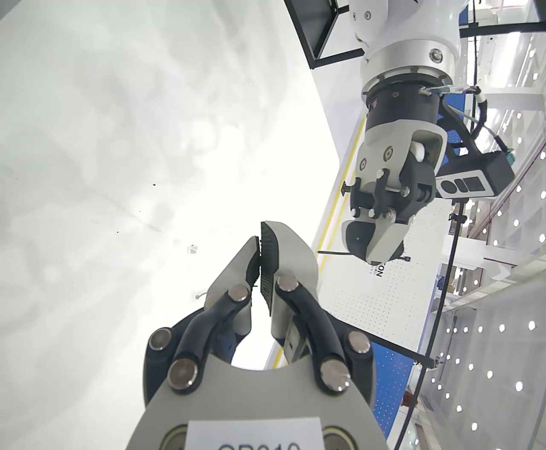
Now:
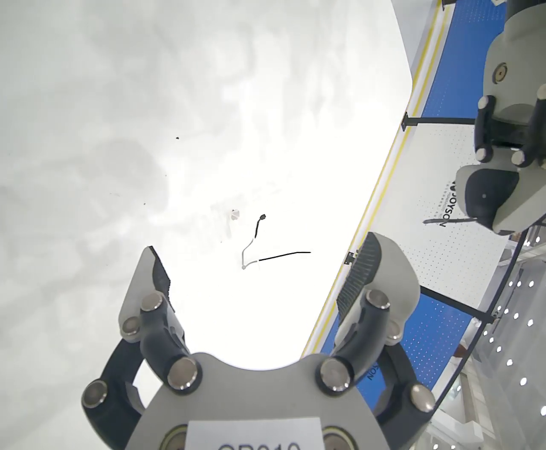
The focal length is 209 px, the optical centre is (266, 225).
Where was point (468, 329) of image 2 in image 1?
[413, 374]
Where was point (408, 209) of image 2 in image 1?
[351, 259]
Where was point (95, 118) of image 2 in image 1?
[91, 159]
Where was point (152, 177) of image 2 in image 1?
[126, 209]
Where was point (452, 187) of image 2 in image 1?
hidden
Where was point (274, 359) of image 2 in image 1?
hidden
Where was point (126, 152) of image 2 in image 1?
[108, 187]
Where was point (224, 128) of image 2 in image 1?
[190, 177]
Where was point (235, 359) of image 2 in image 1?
hidden
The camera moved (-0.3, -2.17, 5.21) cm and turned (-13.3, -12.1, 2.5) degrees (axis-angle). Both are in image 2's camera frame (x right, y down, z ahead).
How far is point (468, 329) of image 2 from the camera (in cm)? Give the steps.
Same point in image 1: (413, 374)
Lens distortion: too large to triangulate
Depth by eye ≈ 137.9 cm
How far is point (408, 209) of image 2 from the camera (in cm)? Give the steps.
Same point in image 1: (351, 259)
Lens distortion: too large to triangulate
Depth by eye ≈ 153.2 cm
